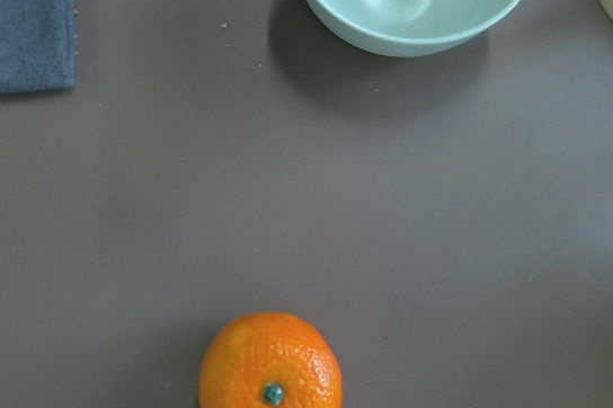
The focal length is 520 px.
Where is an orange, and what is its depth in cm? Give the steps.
Location: (271, 381)
Opposite edges: (198, 389), (340, 389)
Apparent size = 340 − 198 = 142 px
Physical size ≈ 6.7 cm
Depth = focal length × physical size ÷ apparent size = 520 × 6.7 ÷ 142 = 24.5 cm
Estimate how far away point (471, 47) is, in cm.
32.4
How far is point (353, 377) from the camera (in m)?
0.288
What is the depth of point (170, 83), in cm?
32.7
